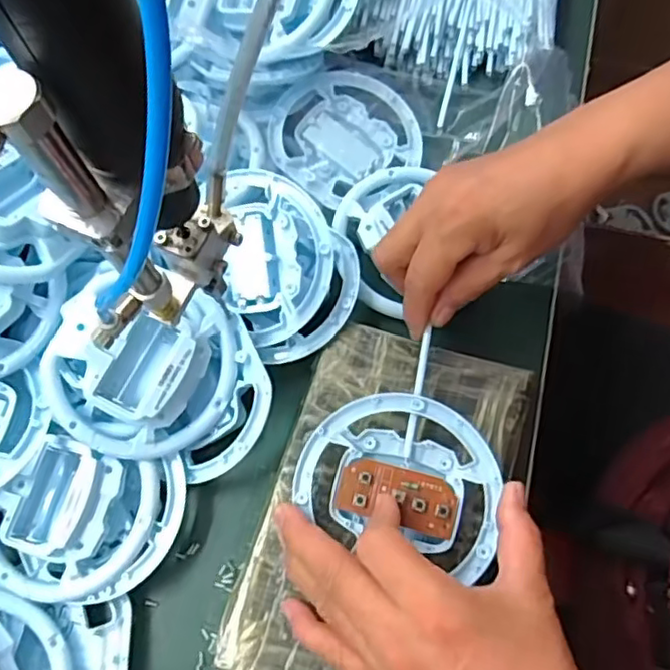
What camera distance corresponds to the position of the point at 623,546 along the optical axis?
1.239 ft

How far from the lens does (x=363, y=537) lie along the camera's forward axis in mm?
288

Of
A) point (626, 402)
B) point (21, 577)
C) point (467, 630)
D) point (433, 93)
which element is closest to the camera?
point (467, 630)

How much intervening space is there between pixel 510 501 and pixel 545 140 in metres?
0.183

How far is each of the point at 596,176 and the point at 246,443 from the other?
230 millimetres

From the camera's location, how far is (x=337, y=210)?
413 mm

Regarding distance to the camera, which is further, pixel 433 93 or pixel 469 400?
pixel 433 93

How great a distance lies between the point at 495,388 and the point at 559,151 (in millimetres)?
135

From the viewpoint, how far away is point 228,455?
0.352 m

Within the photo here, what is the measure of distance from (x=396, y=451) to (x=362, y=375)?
0.050 metres

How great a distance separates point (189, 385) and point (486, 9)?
0.348 metres

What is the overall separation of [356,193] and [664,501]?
0.274 meters

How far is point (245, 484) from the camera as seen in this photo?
0.375m

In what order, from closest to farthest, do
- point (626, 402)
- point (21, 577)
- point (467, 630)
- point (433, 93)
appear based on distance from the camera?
point (467, 630) → point (21, 577) → point (433, 93) → point (626, 402)

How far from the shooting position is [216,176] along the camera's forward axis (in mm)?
270

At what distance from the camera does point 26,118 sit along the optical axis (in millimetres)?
144

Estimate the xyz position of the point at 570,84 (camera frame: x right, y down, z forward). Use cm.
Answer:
(16.7, -17.9, 44.5)

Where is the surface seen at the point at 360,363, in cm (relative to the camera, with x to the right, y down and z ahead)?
(1.5, 1.7, 37.5)

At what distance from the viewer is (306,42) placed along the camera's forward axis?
41.0 cm

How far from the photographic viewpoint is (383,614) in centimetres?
27.0

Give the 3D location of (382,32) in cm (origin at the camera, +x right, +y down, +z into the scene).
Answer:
(3.5, -22.5, 45.8)

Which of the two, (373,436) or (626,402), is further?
(626,402)

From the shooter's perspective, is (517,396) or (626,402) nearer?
(517,396)
